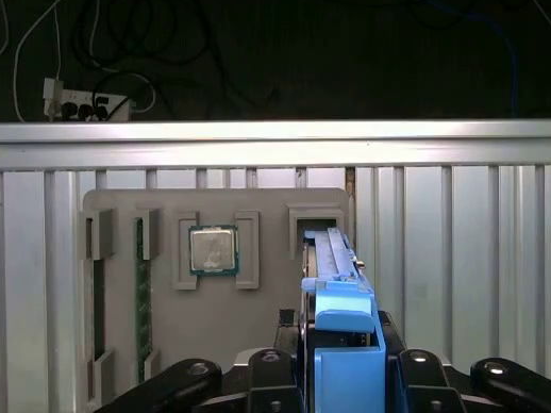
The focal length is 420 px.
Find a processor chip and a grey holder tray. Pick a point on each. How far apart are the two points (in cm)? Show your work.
Processor chip: at (213, 250), depth: about 31.6 cm
Grey holder tray: at (123, 205), depth: about 32.4 cm
Gap in the image plane: about 7.8 cm
Depth gap = 32.4 - 31.6 = 0.8 cm
Distance = sqrt(gap in the image plane^2 + depth gap^2) = sqrt(7.8^2 + 0.8^2) = 7.8 cm
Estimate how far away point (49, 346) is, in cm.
33.1
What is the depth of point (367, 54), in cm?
117.2
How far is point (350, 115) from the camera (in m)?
1.174
